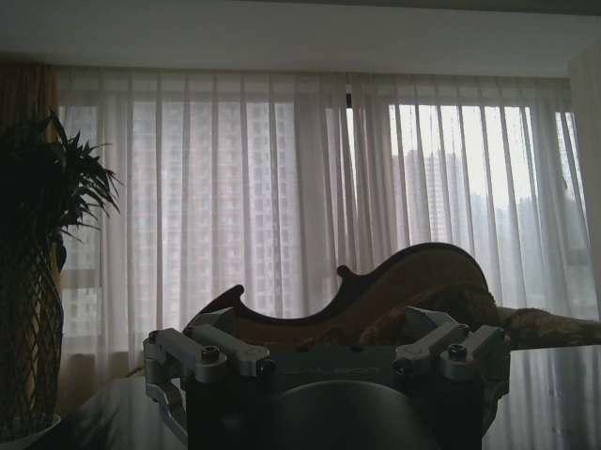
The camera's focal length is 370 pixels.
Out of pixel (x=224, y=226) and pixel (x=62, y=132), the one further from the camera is pixel (x=224, y=226).
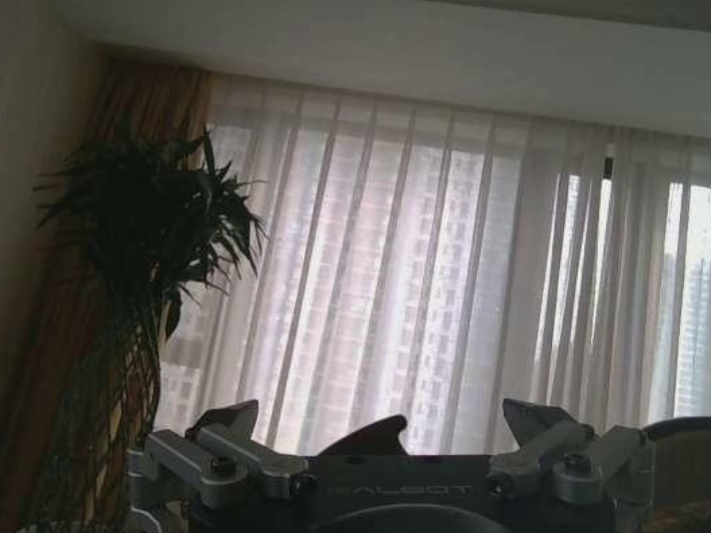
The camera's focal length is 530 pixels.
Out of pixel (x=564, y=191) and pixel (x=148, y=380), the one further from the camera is pixel (x=564, y=191).
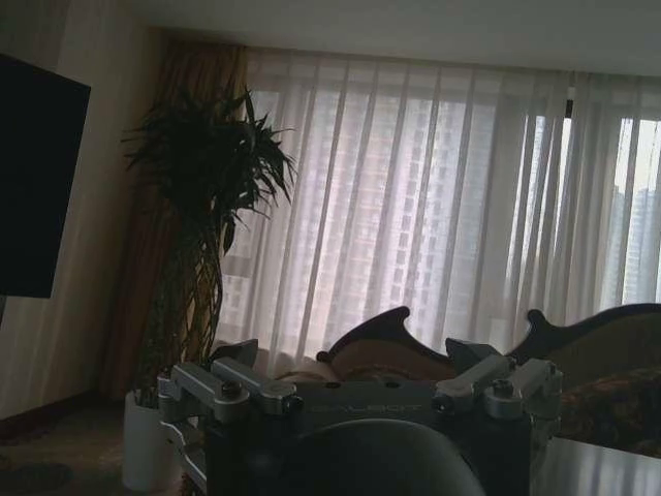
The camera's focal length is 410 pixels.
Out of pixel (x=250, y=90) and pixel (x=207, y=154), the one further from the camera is pixel (x=250, y=90).
